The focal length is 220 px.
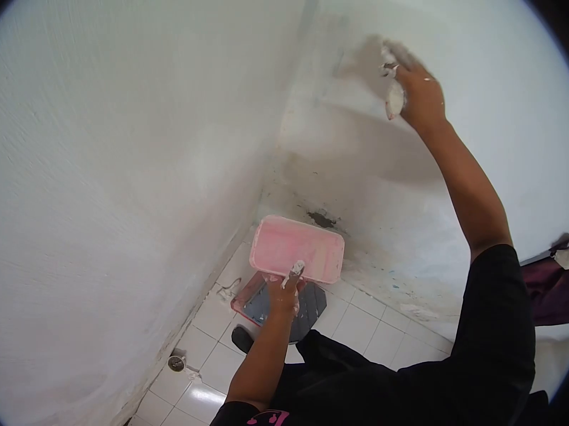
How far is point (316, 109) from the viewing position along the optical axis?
1.571 feet

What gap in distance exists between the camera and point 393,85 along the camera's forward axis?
0.223 meters

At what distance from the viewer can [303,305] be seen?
816 mm

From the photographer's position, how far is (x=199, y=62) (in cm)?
28.5

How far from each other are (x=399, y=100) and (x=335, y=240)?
0.325 meters

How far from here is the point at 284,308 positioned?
1.235 ft

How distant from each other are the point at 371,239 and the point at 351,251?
198mm

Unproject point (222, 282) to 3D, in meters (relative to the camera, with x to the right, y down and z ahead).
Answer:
(-0.357, 0.402, 1.185)

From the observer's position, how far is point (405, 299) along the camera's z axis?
1125 millimetres

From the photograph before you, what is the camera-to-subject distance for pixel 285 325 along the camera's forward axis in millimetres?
377

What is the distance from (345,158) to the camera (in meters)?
0.566

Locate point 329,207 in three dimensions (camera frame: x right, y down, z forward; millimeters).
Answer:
(166, -20, 794)

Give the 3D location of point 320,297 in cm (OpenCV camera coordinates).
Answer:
(15.3, 34.8, 84.9)

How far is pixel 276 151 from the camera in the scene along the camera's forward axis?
0.682 meters
